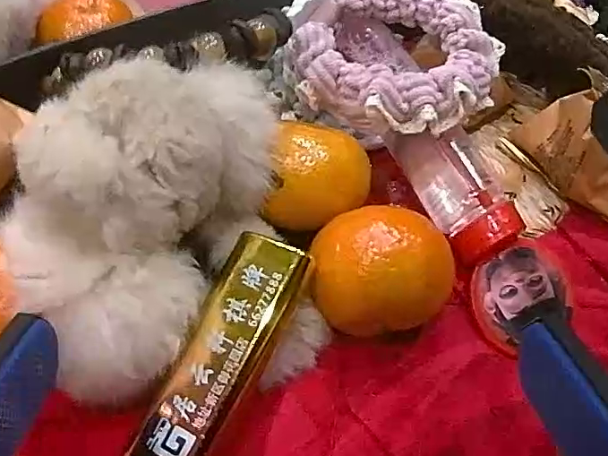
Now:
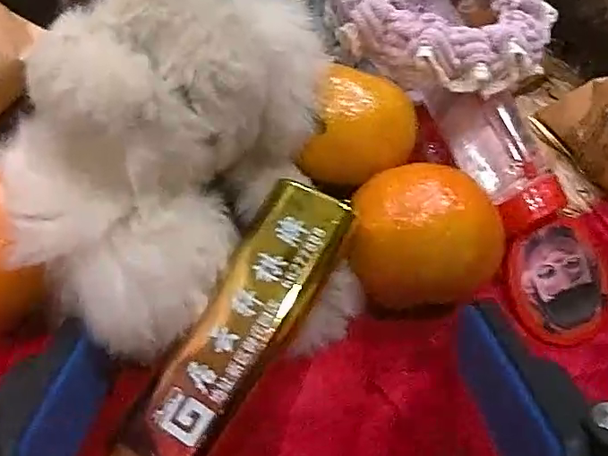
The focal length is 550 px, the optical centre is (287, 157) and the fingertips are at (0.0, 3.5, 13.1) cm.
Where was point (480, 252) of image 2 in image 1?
[430, 281]
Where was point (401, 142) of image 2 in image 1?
[353, 189]
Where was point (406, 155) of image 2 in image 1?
[360, 199]
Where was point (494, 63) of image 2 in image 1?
[441, 103]
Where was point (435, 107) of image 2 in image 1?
[393, 147]
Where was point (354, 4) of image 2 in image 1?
[307, 62]
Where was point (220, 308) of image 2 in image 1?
[197, 348]
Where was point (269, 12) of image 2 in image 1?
[221, 87]
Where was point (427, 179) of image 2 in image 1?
[374, 221]
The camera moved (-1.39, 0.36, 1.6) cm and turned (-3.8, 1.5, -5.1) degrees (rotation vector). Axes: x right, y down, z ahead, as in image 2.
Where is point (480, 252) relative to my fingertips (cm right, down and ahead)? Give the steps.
In image 1: (430, 281)
Lens distortion: small
Without the rotation = (430, 281) rotated by (3.8, -1.5, 5.1) degrees = (403, 254)
Parallax in x = 403 - 480 = -77 px
Pixels from centre = 403 - 287 = 116 px
Depth = (focal length * move right - pixels from centre * move ahead) / parallax = (550 * (-1.39) - 116 * 1.6) / (-77) = (-764.5 - 185.6) / (-77) = -950.1 / (-77) = 12.3 cm
Right of the camera ≈ 4.6 cm
Down from the camera ≈ 2.2 cm
Offset = (right, down, depth) - fingertips = (4.6, 2.2, 12.3) - (0.0, 3.5, 13.1) = (4.6, -1.3, -0.8) cm
Between the fingers? maybe
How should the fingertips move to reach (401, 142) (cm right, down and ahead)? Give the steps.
In image 1: (353, 189)
Lens distortion: small
Without the rotation = (353, 189) rotated by (3.8, -1.5, 5.1) degrees = (337, 158)
Parallax in x = 337 - 401 = -64 px
Pixels from centre = 337 - 287 = 50 px
Depth = (focal length * move right - pixels from centre * move ahead) / parallax = (550 * (-1.39) - 50 * 1.6) / (-64) = (-764.5 - 80) / (-64) = -844.5 / (-64) = 13.2 cm
Right of the camera = (x - centre x) * depth / focal length = (401 - 287) * 13.2 / 550 = 2.7 cm
Down from the camera = (y - centre y) * depth / focal length = (142 - 157) * 13.2 / 550 = -0.4 cm
Offset = (right, down, depth) - fingertips = (2.7, -0.4, 13.2) - (0.0, 3.5, 13.1) = (2.7, -3.9, 0.1) cm
Between the fingers? no
